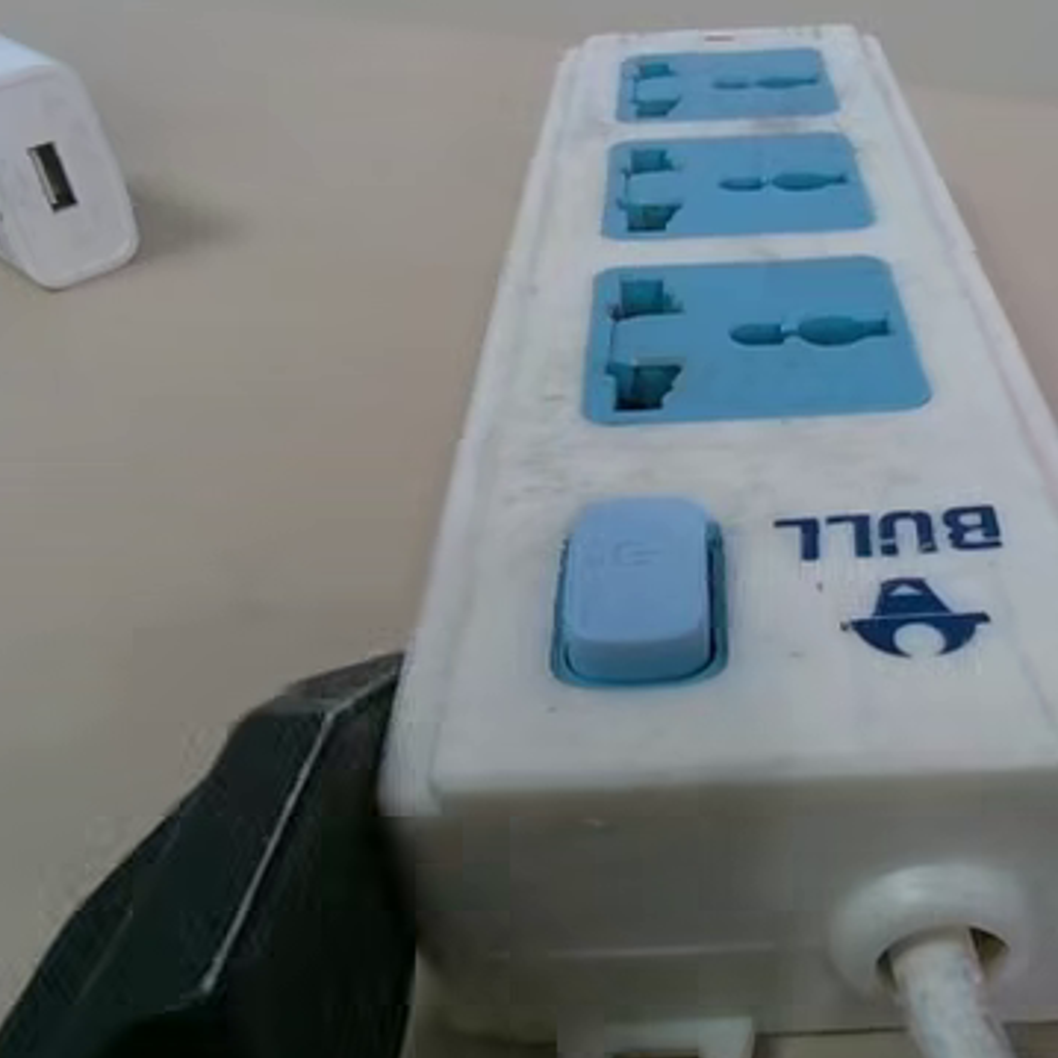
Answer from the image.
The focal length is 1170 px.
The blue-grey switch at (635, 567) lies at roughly 8.4 cm from the camera.
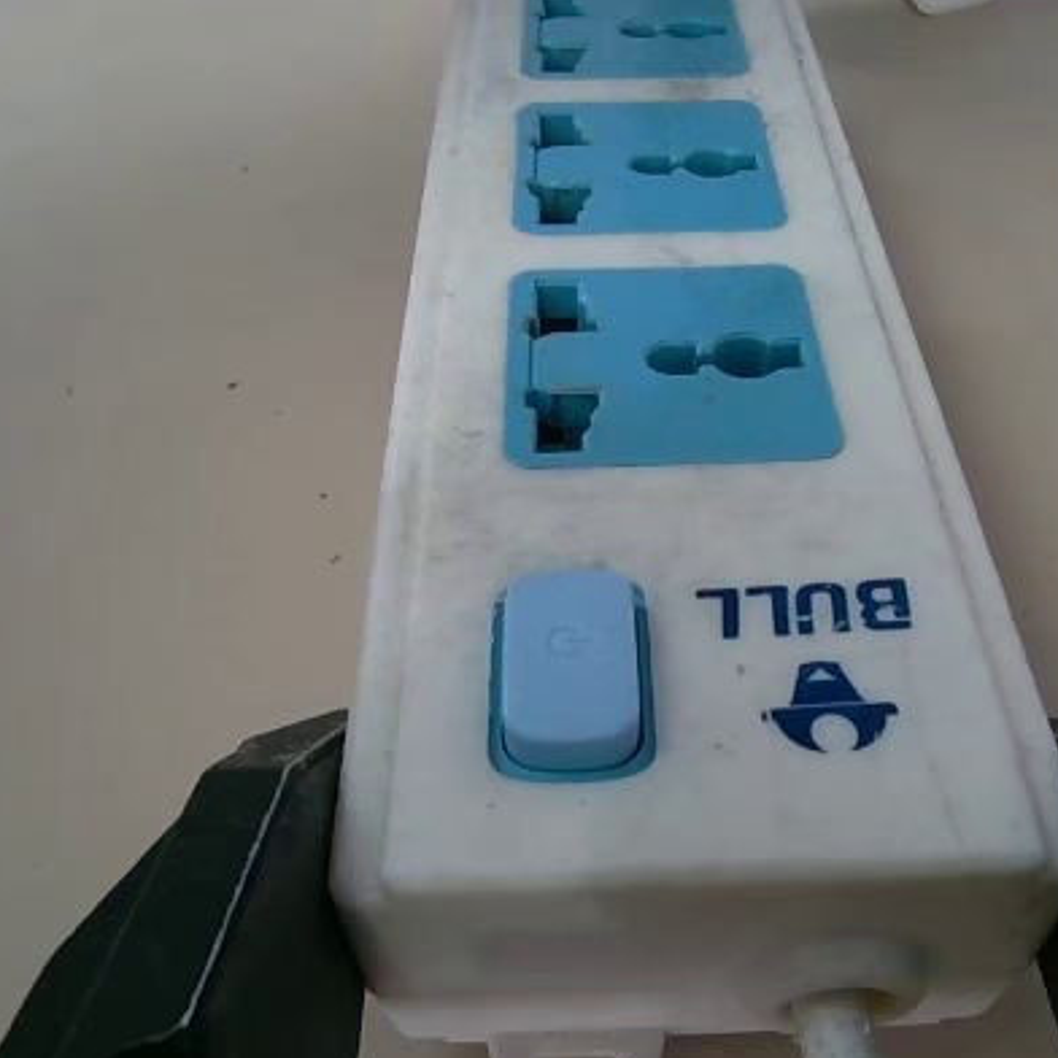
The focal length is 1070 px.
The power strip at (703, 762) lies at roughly 7.8 cm from the camera.
